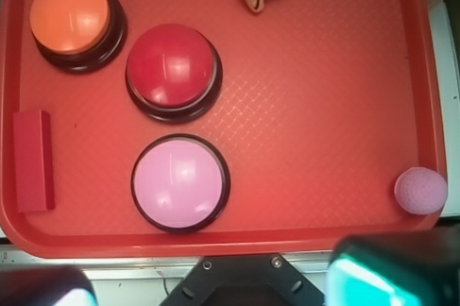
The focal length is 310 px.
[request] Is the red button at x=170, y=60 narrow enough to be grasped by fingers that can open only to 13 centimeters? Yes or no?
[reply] Yes.
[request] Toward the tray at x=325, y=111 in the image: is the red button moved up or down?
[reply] Down.
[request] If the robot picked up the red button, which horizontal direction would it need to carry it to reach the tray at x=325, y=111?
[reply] Right.
